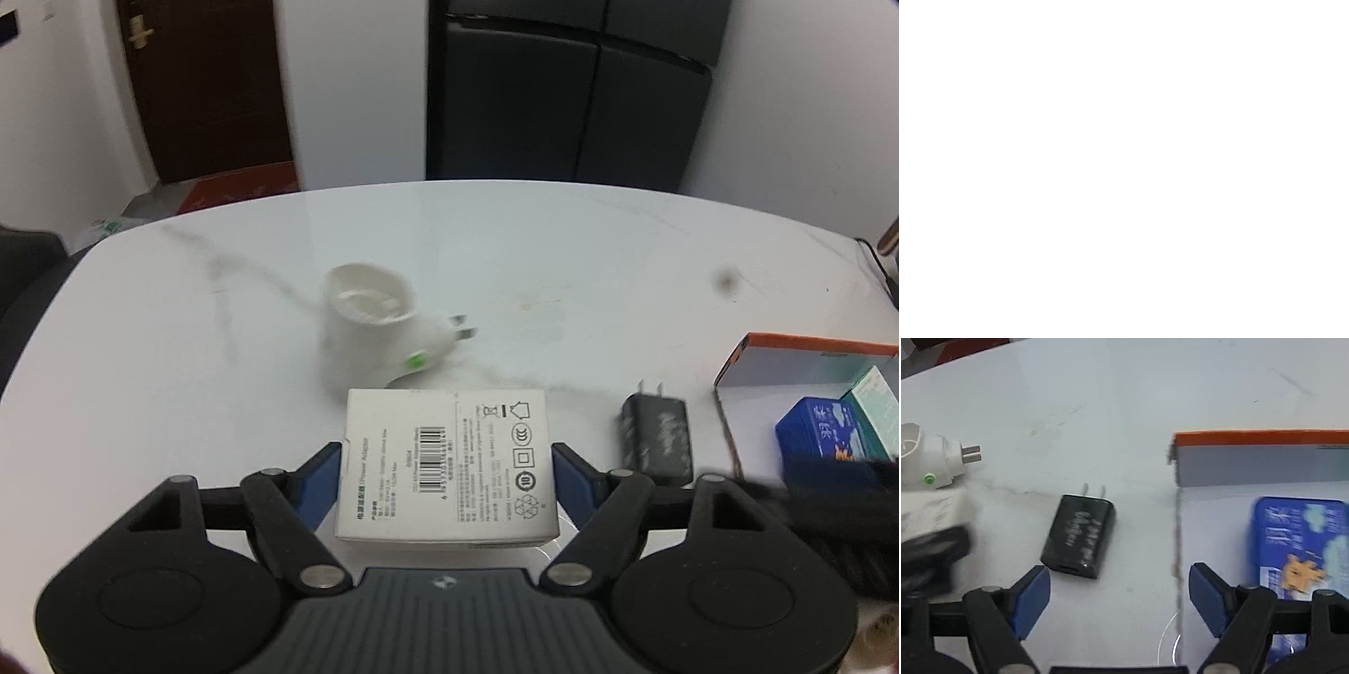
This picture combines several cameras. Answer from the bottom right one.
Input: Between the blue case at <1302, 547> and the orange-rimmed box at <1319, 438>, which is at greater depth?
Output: The orange-rimmed box.
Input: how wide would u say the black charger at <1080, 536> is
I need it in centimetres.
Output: My estimate is 3.6cm.
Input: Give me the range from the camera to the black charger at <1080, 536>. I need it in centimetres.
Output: Its depth is about 20.0cm.
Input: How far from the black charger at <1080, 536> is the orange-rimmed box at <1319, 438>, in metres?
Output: I get 0.153m.
